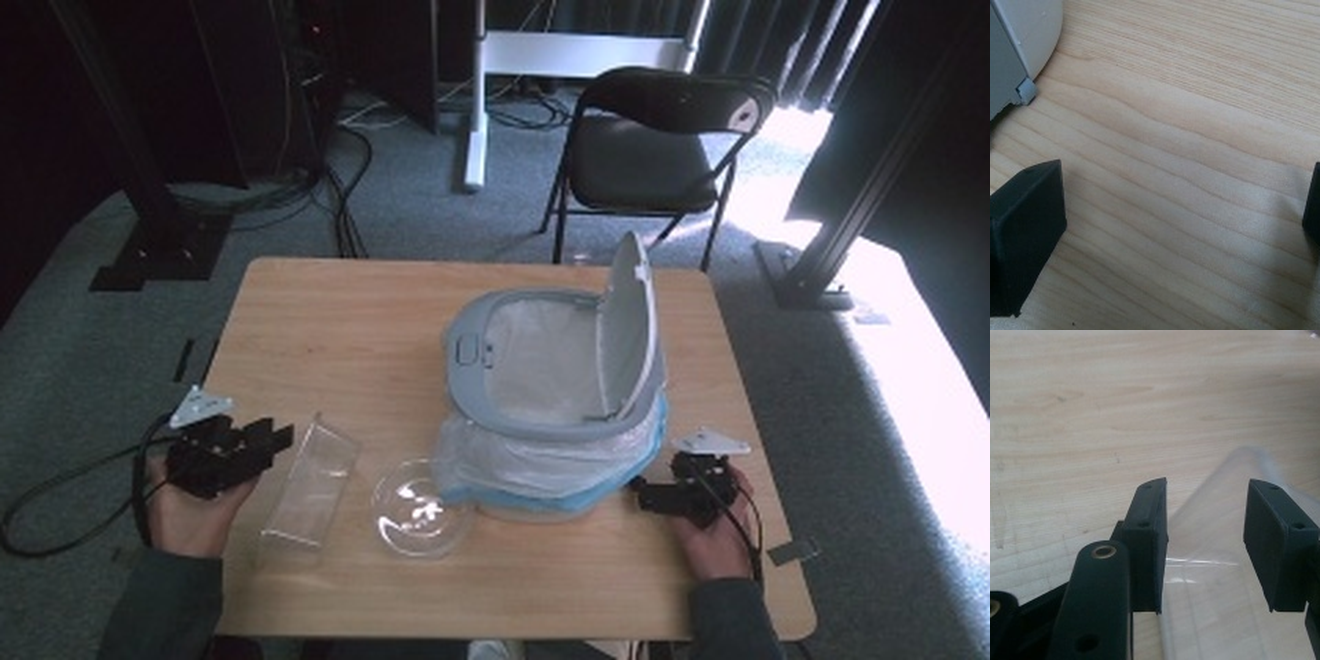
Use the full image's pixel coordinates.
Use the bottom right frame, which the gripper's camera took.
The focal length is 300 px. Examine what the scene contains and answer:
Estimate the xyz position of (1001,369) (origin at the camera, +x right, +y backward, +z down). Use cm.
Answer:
(-15.0, -30.6, -12.4)

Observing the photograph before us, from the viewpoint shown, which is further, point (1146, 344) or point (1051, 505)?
point (1146, 344)

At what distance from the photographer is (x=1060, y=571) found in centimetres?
20.2

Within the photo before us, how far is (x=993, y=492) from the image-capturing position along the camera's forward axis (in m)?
0.23

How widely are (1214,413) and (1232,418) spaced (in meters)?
0.02

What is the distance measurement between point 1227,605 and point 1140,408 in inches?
7.85

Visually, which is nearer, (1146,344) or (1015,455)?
(1015,455)

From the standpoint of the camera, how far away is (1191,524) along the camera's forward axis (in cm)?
23.3

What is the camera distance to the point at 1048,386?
0.985 ft

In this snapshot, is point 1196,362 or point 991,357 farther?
point 1196,362

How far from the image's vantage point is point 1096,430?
27.5 cm

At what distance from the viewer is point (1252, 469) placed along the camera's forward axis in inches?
10.74

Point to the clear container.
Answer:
(1212, 557)

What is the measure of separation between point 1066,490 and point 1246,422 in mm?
194

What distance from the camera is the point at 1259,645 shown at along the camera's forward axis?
0.620 ft

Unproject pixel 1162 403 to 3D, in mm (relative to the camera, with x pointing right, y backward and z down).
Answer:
(8, -309, -94)

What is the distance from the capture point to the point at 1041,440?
262 mm
